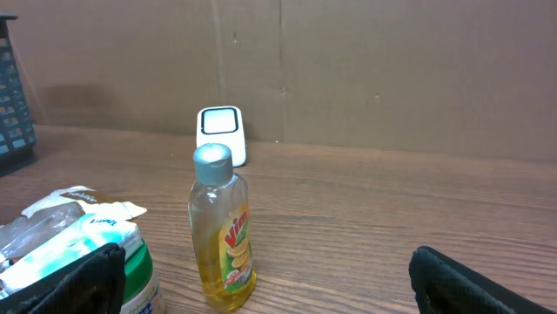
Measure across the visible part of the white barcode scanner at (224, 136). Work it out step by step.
Actual span ~ 8.9 cm
Endpoints: (197, 136), (244, 136)
Span in the image = 244 - 197 = 47 px
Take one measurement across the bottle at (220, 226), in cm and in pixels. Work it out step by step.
Actual span ~ 5.0 cm
Endpoints: (191, 230), (248, 224)
Span in the image = sqrt((248 - 191)**2 + (230 - 224)**2) = 57 px
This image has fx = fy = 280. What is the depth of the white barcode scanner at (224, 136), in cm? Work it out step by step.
Depth = focal length * actual span / span in the image = 280 * 8.9 / 47 = 53.0 cm
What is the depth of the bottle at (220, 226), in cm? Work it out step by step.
Depth = focal length * actual span / span in the image = 280 * 5.0 / 57 = 24.6 cm
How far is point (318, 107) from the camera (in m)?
0.601
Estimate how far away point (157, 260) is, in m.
0.339
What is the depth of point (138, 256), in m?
0.232
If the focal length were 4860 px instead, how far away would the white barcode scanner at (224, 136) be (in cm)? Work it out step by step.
Depth = focal length * actual span / span in the image = 4860 * 8.9 / 47 = 920.3 cm
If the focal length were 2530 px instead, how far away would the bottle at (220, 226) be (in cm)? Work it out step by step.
Depth = focal length * actual span / span in the image = 2530 * 5.0 / 57 = 221.9 cm
